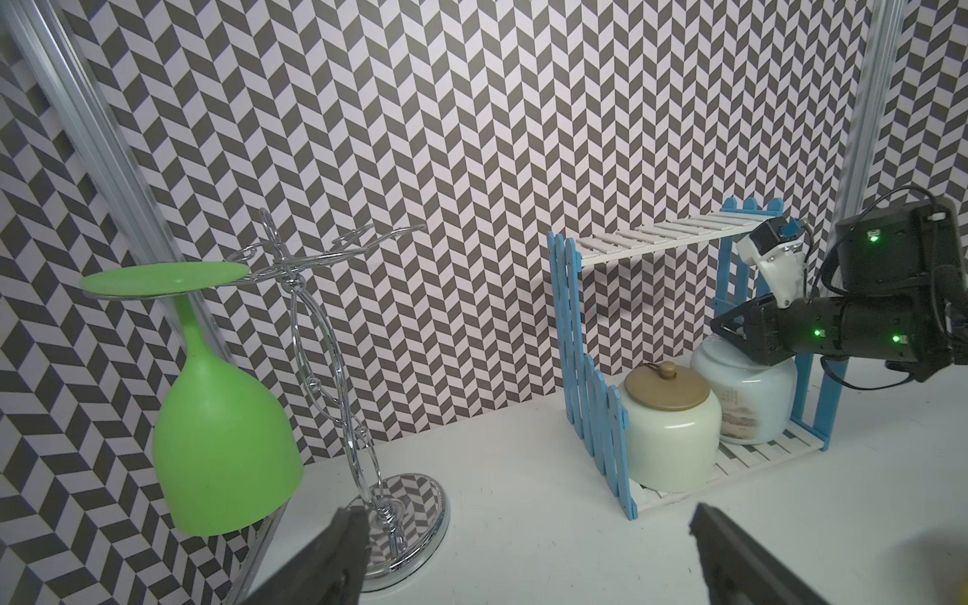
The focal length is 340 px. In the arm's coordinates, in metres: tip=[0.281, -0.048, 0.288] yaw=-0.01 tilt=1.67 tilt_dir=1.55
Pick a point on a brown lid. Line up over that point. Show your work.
Brown lid: at (670, 387)
Spot straight below the gripper: below the image
Gap right in the image ≈ 0.165 m
Gap up in the image ≈ 0.284 m
Image right, in the arm's axes = (cos(yaw), sin(yaw)) = (cos(-0.01), sin(-0.01)) = (1.000, -0.010)
Image up, in the arm's axes = (-sin(yaw), cos(yaw)) = (0.010, 1.000)
Move = gap right · image right + gap up · image up = 0.165 · (1.000, -0.010) + 0.284 · (0.010, 1.000) = (0.168, 0.282) m
New position = tip + move = (0.281, -0.048) + (0.168, 0.282) = (0.449, 0.234) m
Distance to move = √(0.168² + 0.282²) = 0.328 m
Lined up before moving (within 0.02 m)? 0.328 ≥ 0.02, so no
